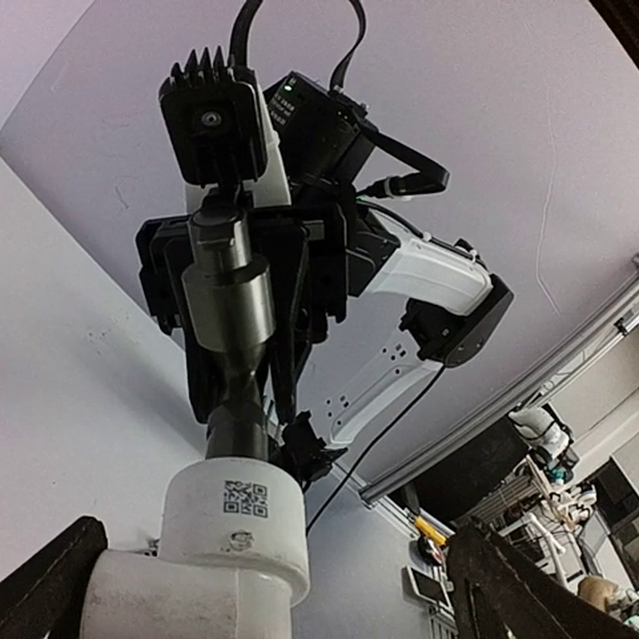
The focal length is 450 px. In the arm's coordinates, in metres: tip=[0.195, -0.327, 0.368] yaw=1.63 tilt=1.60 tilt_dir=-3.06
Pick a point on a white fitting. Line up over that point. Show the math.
White fitting: at (218, 553)
Spot straight below the gripper: (278, 545)
Error right in the image ≈ -0.011 m
Error up in the image ≈ -0.005 m
Image right, in the arm's axes = (cos(yaw), sin(yaw)) = (cos(1.63), sin(1.63)) = (-0.059, 0.998)
Image up, in the arm's axes = (-sin(yaw), cos(yaw)) = (-0.998, -0.059)
Move = error right × image right + error up × image up = -0.011 × (-0.059, 0.998) + (-0.005) × (-0.998, -0.059) = (0.006, -0.011) m
New position = tip + move = (0.195, -0.327) + (0.006, -0.011) = (0.201, -0.338) m
Length of the move = √(0.006² + (-0.011)²) = 0.013 m
Lined up before the move (within 0.02 m)? 0.013 < 0.02, so yes
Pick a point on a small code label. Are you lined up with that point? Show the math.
Small code label: at (242, 499)
Spot straight below the gripper: (278, 545)
Error right in the image ≈ -0.009 m
Error up in the image ≈ 0.010 m
Image right, in the arm's axes = (cos(yaw), sin(yaw)) = (cos(1.63), sin(1.63)) = (-0.059, 0.998)
Image up, in the arm's axes = (-sin(yaw), cos(yaw)) = (-0.998, -0.059)
Move = error right × image right + error up × image up = -0.009 × (-0.059, 0.998) + 0.010 × (-0.998, -0.059) = (-0.009, -0.010) m
New position = tip + move = (0.195, -0.327) + (-0.009, -0.010) = (0.186, -0.337) m
Length of the move = √((-0.009)² + (-0.010)²) = 0.013 m
Lined up (within 0.02 m)? 0.013 < 0.02, so yes
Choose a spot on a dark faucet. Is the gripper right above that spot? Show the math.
Dark faucet: at (232, 308)
Spot straight below the gripper: (278, 545)
Error right in the image ≈ -0.032 m
Error up in the image ≈ 0.065 m
Image right, in the arm's axes = (cos(yaw), sin(yaw)) = (cos(1.63), sin(1.63)) = (-0.059, 0.998)
Image up, in the arm's axes = (-sin(yaw), cos(yaw)) = (-0.998, -0.059)
Move = error right × image right + error up × image up = -0.032 × (-0.059, 0.998) + 0.065 × (-0.998, -0.059) = (-0.063, -0.036) m
New position = tip + move = (0.195, -0.327) + (-0.063, -0.036) = (0.132, -0.363) m
Length of the move = √((-0.063)² + (-0.036)²) = 0.073 m
Lined up (within 0.02 m)? 0.073 ≥ 0.02, so no
